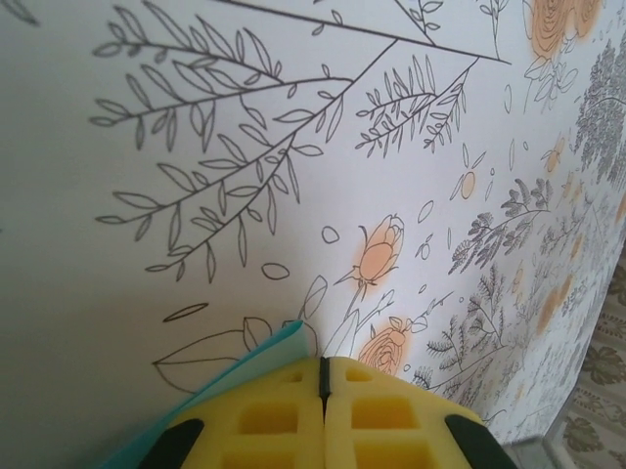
**How far in front of the tool tip does the sheet located at (392, 175) sit along the gripper's axis, ignoring sideways offset? Roughly is fine. Tell me briefly.**
Still 2 centimetres.

**What left-right and up-down translation of the end effector aligns it with the sheet located at (392, 175), leaving depth alone? Roughly is fine. Tell me briefly.**
2 centimetres to the right and 4 centimetres up.

